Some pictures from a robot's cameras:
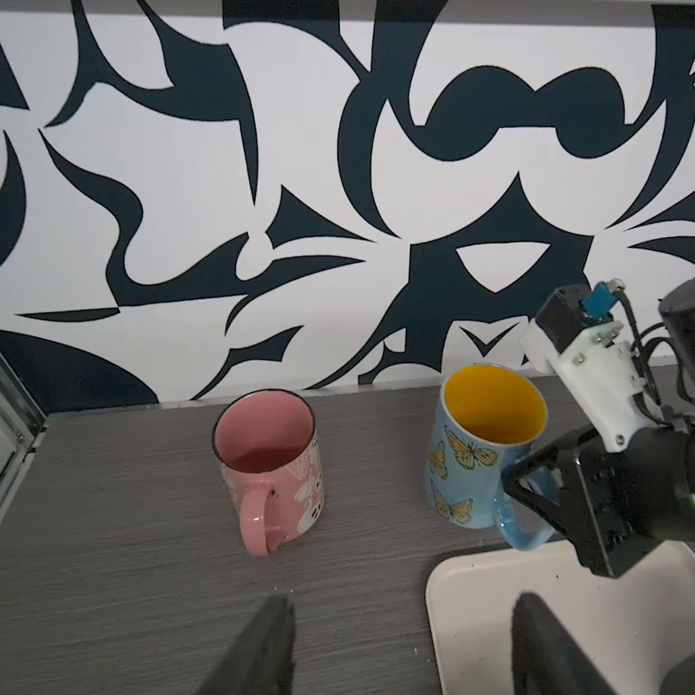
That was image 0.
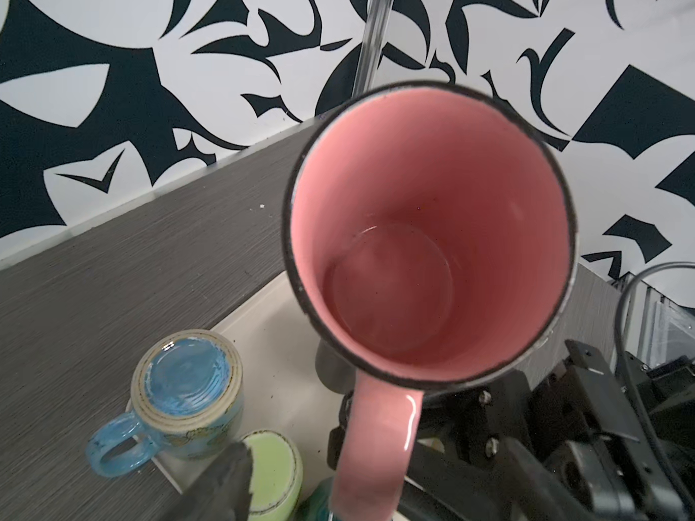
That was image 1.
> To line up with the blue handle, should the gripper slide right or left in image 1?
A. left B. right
A. left
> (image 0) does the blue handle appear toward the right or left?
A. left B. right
B. right
